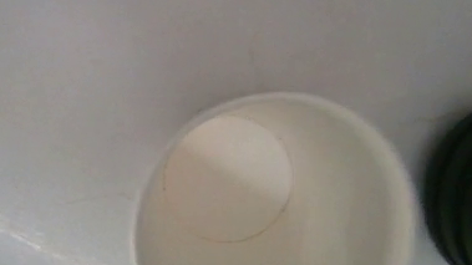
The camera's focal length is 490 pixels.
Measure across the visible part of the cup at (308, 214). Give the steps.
True size ~ 8.6 cm
Opposite edges: (134, 257), (411, 189)
Size in pixels = sqrt((411 - 134)**2 + (257 - 189)**2) = 285 px
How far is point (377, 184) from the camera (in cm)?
15.8
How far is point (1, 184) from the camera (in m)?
0.235
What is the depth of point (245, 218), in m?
0.242
